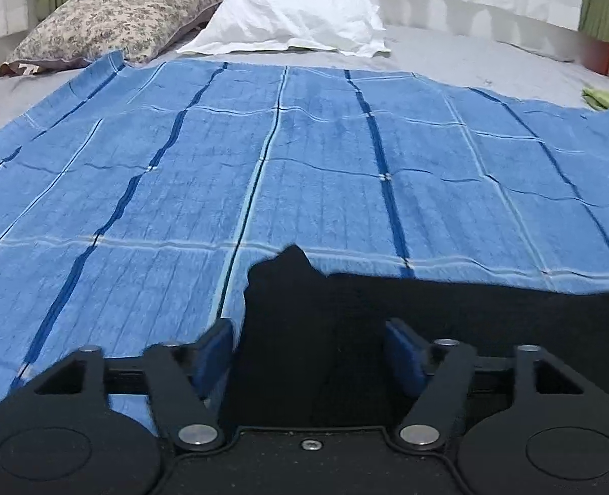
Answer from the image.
Q1. Tell me how much more distant pixel (46, 235) is than pixel (513, 371). (Unit: millimeters) Use a full sentence.
A1. The extra depth of pixel (46, 235) over pixel (513, 371) is 160 millimeters.

Q2. What distance is there between pixel (513, 371) and pixel (480, 258) (millimeters)? Use a full sentence.
A2. Pixel (480, 258) lies at a distance from pixel (513, 371) of about 166 millimeters.

Q3. For this photo, is pixel (515, 337) or pixel (312, 244) closer to the camera? Use a full sentence.
A3. Of pixel (312, 244) and pixel (515, 337), the one nearer the lens is pixel (515, 337).

Q4. Pixel (186, 289) nearer to the lens than pixel (488, 13)?
A4. Yes

